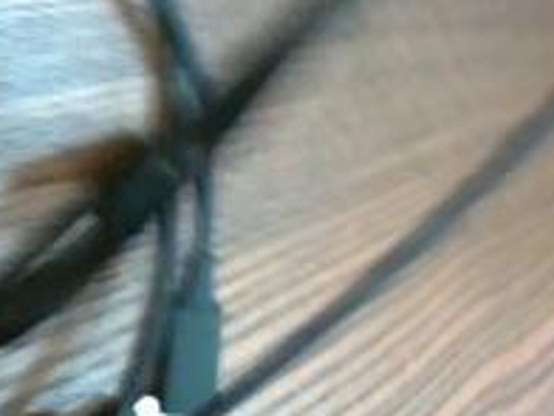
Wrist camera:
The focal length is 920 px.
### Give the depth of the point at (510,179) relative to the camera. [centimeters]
about 38.0 cm

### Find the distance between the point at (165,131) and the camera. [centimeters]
about 20.1 cm

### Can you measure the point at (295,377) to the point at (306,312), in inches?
about 0.7 in

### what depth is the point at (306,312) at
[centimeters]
about 25.9 cm

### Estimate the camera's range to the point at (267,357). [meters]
about 0.244 m

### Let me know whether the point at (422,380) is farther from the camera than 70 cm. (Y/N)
N

